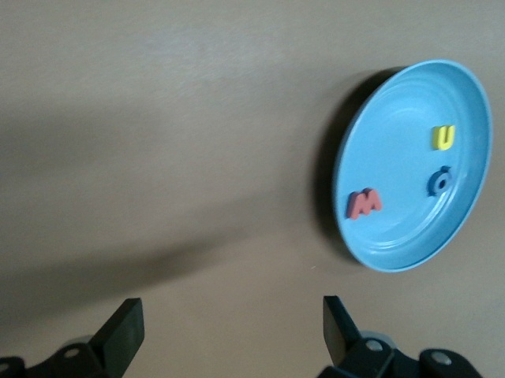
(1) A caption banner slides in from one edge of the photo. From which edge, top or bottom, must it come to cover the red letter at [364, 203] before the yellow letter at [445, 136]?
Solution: bottom
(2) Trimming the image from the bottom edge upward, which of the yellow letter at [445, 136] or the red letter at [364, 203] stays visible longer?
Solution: the yellow letter
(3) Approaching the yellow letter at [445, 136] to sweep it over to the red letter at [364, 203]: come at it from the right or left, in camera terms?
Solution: right
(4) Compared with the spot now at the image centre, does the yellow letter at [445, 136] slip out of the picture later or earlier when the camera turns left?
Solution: earlier
